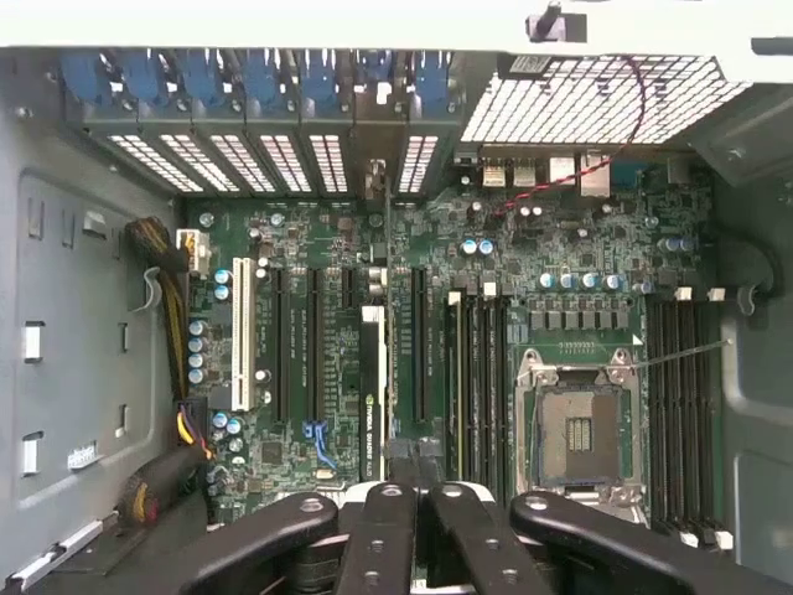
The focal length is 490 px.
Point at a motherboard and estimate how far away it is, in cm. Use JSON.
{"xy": [455, 335], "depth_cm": 28.8}
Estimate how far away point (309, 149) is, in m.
0.21
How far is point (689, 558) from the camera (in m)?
0.08
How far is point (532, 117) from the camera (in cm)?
22.6
